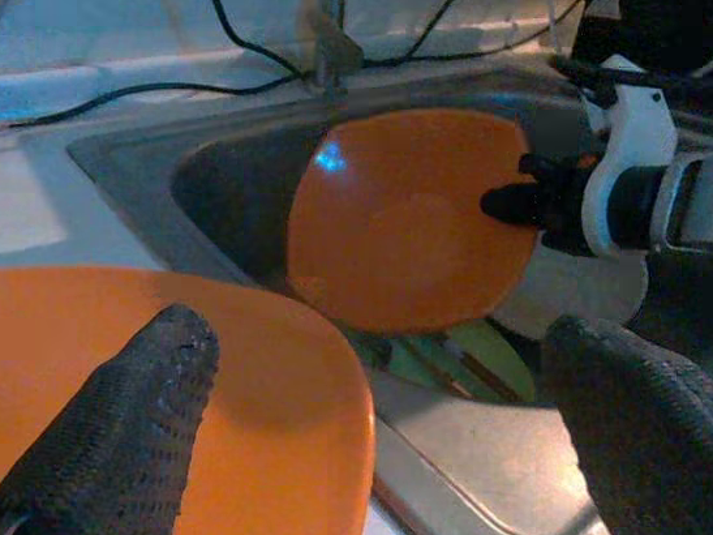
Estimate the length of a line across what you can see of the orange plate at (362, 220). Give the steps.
True size ≈ 16.1 cm
Endpoints: (290, 220), (494, 220)
Size in the image = 494 − 290 = 204 px
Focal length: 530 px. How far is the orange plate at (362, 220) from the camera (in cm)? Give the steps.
Distance = focal length × true size ÷ size in the image = 530 × 16.1 ÷ 204 = 41.8 cm
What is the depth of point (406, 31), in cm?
61.0
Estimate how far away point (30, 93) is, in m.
0.403
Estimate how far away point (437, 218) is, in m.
0.415
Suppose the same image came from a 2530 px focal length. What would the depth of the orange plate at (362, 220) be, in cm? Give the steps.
Distance = focal length × true size ÷ size in the image = 2530 × 16.1 ÷ 204 = 199.7 cm
